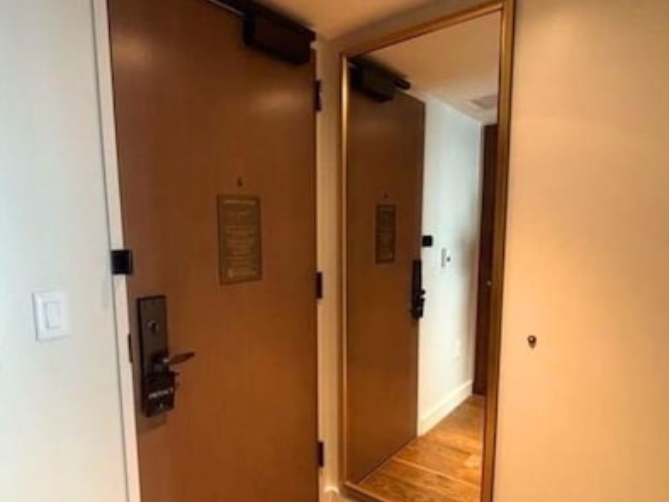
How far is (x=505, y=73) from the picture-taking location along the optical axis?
1612 mm

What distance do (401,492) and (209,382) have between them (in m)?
1.20

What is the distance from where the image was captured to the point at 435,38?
6.20 feet

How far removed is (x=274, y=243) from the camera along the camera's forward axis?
1.73m

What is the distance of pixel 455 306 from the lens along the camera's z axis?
2.31 meters

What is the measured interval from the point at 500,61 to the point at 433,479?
1844 millimetres

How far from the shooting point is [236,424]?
1553 millimetres

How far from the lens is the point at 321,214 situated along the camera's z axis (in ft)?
6.57

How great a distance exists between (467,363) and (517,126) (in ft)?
3.89

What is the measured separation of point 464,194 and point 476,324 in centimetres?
62

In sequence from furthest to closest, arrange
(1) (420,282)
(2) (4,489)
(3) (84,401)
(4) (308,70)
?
(1) (420,282) > (4) (308,70) > (3) (84,401) > (2) (4,489)

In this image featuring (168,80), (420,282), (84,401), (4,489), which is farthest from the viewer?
(420,282)

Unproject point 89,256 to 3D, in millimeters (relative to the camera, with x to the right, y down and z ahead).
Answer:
(-690, 20, 1116)

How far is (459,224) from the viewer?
2204mm

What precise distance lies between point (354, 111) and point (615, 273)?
4.05ft

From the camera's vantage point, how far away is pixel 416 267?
232 centimetres

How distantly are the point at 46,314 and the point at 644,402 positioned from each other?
175cm

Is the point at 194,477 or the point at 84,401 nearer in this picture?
the point at 84,401

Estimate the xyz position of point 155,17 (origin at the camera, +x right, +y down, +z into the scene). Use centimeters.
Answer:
(-55, -70, 131)

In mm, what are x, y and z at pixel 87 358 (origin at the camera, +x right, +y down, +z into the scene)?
(-704, 308, 1102)

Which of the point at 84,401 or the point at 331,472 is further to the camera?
the point at 331,472

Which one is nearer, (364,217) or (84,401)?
(84,401)

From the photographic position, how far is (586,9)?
59.1 inches
